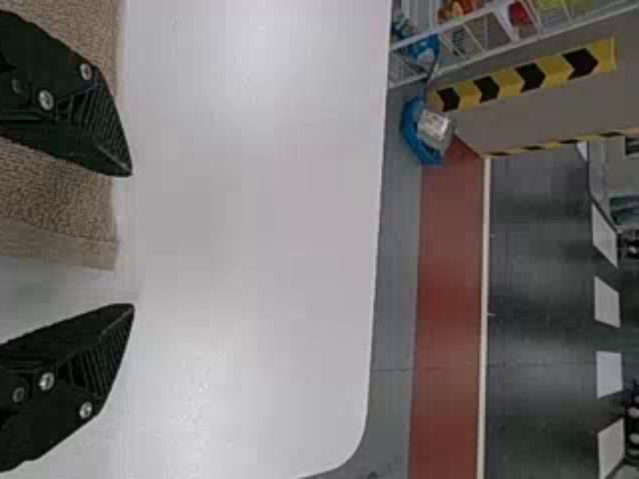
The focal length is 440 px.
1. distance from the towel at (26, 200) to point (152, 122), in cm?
8.0 cm
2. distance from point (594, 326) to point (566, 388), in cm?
157.4 cm
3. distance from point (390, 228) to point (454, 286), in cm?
74.7 cm
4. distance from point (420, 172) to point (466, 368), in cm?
118.8 cm
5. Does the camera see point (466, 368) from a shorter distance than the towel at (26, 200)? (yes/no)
no
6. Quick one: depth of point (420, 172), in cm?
225.5 cm
